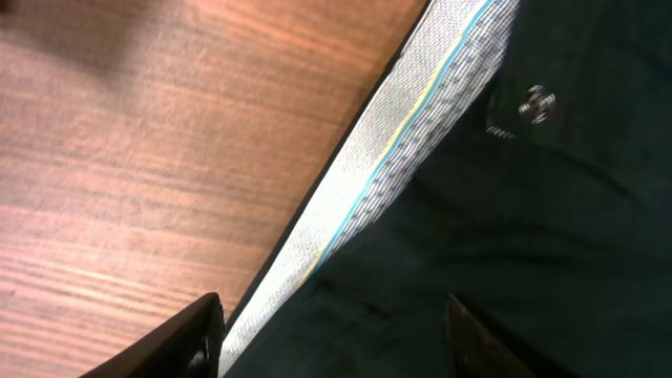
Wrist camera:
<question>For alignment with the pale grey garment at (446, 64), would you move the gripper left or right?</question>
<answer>right</answer>
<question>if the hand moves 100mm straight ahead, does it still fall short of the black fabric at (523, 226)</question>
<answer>no</answer>
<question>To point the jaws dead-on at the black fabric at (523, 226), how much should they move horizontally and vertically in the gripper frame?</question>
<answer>96mm to the right and 21mm down</answer>
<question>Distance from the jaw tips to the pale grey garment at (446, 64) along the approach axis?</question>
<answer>76mm</answer>
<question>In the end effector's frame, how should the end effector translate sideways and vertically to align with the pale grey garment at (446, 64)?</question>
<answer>46mm to the right and 57mm up</answer>
